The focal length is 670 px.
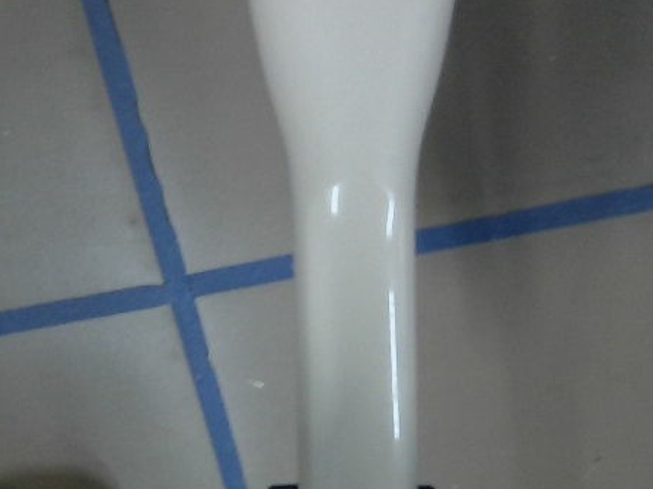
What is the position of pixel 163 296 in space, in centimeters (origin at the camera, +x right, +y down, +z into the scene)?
(-6.2, 2.0, 25.6)

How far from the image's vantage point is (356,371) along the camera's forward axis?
121 millimetres

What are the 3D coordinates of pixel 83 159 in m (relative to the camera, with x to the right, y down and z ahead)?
(-0.086, -0.030, 0.239)

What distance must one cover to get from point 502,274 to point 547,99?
65mm

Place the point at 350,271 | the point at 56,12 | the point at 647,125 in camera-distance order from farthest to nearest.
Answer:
the point at 647,125 > the point at 56,12 > the point at 350,271

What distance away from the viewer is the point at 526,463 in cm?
28.0

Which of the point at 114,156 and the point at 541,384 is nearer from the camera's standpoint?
the point at 114,156

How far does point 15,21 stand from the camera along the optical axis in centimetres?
22.2

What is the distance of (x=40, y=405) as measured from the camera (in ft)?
0.882

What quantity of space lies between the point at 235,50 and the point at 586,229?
142 mm

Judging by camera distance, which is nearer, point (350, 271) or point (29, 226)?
point (350, 271)

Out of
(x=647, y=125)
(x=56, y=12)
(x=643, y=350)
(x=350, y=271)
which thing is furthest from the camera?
(x=643, y=350)

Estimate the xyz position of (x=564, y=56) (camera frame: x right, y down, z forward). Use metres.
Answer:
(0.081, -0.064, 0.235)

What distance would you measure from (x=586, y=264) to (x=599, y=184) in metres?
0.030

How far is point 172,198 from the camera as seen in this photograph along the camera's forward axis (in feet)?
0.807

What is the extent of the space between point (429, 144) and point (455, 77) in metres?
0.024

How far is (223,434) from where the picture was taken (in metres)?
0.274

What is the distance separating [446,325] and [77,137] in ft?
0.501

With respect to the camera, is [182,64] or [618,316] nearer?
[182,64]

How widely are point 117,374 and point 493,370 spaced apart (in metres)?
0.150

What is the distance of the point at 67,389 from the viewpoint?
0.266 metres

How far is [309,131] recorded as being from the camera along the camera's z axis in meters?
0.121

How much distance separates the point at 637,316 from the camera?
0.262 meters
